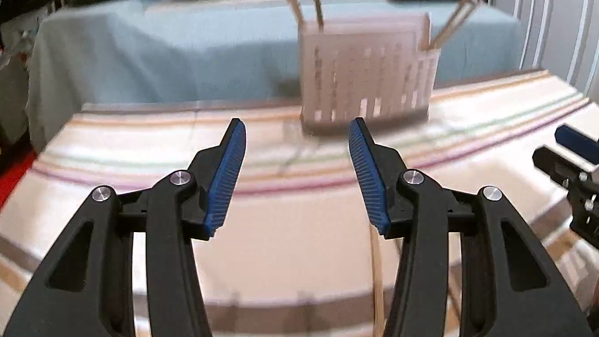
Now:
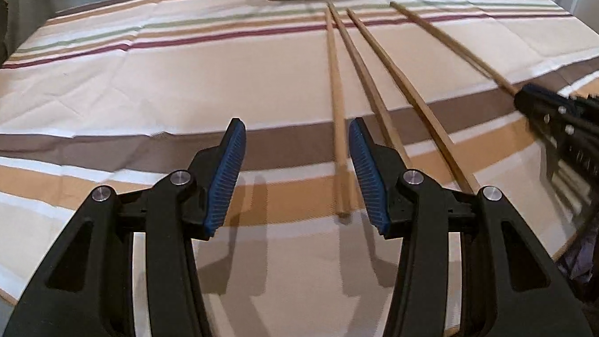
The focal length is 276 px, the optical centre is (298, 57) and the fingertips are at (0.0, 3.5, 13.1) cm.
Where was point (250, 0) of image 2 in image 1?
[288, 137]
